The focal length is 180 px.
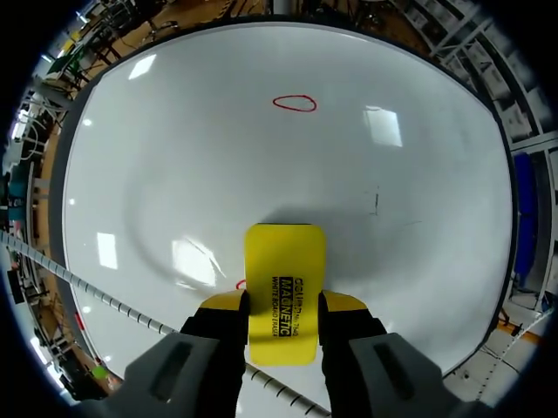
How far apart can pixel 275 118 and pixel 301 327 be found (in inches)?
6.30

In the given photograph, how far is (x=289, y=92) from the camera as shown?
0.142 metres

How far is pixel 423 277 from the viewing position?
0.143 m

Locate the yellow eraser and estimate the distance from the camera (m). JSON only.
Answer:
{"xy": [285, 252], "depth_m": 0.107}

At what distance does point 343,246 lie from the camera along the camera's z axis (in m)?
0.141

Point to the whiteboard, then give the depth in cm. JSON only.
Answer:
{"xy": [175, 174], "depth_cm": 13.8}

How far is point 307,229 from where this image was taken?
0.111 m

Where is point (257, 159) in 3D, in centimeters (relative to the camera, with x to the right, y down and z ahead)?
(-2.1, -4.2, 14.0)

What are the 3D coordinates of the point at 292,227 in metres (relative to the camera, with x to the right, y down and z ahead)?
(0.005, 0.009, 0.110)

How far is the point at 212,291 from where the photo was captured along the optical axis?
0.452ft

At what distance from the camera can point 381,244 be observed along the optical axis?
5.59 inches

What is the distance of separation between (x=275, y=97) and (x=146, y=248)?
185mm

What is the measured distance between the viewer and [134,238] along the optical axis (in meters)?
0.136

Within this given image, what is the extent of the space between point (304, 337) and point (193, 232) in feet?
0.382

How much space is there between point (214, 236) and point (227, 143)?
7.7 centimetres

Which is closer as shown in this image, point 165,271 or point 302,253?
point 302,253

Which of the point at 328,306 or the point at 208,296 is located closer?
the point at 328,306

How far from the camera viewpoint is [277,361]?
0.100 metres

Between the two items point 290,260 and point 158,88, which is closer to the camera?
point 290,260
